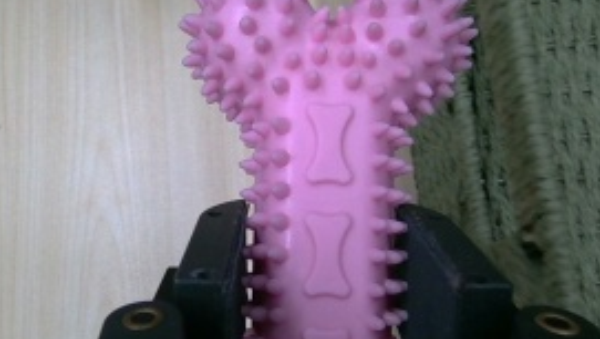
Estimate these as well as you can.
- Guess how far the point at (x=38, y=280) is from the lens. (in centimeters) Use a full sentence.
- Relative to the camera, the point at (x=38, y=280) sits at a depth of 24.2 centimeters.
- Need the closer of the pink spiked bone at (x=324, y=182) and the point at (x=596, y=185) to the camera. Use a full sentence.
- Out of the pink spiked bone at (x=324, y=182) and the point at (x=596, y=185), closest to the camera is the pink spiked bone at (x=324, y=182).
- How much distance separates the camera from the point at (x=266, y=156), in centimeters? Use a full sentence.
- Along the camera's viewing axis, the point at (x=266, y=156) is 7.6 centimeters out.
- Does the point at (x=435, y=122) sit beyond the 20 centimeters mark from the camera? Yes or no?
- yes
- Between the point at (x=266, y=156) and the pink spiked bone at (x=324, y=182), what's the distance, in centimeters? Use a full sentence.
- From the point at (x=266, y=156) to the pink spiked bone at (x=324, y=182) it is 1.0 centimeters.
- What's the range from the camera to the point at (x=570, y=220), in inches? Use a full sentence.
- From where the picture was taken, the point at (x=570, y=220) is about 9.5 inches away.
